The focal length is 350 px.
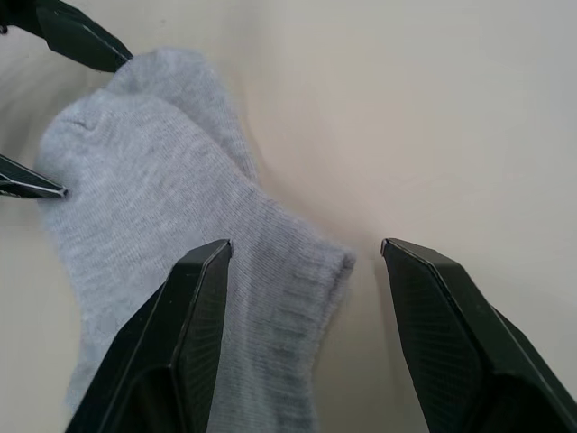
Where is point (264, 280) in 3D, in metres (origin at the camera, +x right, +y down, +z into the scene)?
(-0.006, 0.019, 0.099)

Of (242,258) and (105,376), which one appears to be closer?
(105,376)

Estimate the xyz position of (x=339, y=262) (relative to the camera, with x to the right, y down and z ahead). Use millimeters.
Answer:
(14, 13, 93)

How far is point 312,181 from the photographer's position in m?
0.124

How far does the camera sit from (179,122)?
0.131m

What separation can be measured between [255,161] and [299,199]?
28mm

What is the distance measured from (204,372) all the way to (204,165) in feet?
0.234

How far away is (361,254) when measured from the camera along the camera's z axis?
10.3 centimetres

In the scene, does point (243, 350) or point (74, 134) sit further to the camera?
point (74, 134)

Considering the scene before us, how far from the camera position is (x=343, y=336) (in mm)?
95

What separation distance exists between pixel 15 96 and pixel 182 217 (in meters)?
0.215

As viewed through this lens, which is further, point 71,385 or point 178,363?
point 71,385

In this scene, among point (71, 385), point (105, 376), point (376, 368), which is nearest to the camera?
point (105, 376)

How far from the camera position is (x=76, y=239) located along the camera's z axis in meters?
0.142

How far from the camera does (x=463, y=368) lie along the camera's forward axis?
0.060 meters

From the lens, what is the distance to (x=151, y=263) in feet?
0.385

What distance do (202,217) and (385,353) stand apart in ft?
0.223

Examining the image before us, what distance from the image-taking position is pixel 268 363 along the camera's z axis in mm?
90

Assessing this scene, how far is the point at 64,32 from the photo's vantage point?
16.7 centimetres

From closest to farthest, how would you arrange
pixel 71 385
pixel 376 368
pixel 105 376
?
1. pixel 105 376
2. pixel 376 368
3. pixel 71 385

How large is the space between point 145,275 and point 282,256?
5.0 cm

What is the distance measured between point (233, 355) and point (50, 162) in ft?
0.414

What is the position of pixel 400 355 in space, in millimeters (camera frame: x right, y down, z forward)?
(29, 36, 90)
